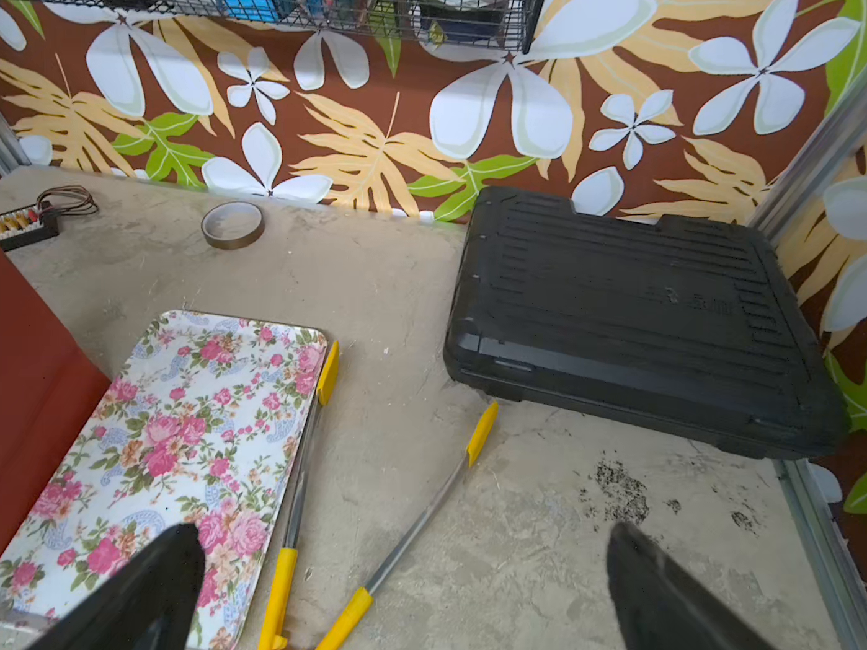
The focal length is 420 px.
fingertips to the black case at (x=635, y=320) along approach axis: 32.1 cm
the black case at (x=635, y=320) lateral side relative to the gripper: right
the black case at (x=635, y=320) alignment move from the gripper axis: right by 24.4 cm, down by 11.3 cm
